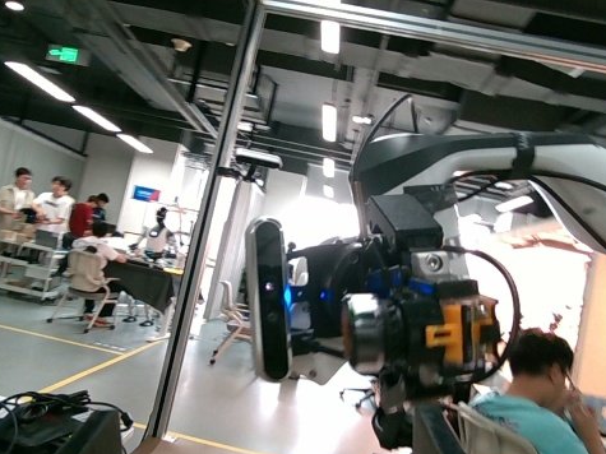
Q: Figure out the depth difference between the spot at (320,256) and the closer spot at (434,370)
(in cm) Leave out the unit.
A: 8.1
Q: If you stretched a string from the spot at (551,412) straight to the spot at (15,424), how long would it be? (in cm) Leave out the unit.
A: 166.9
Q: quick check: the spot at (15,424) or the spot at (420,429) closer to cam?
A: spot at (420,429)
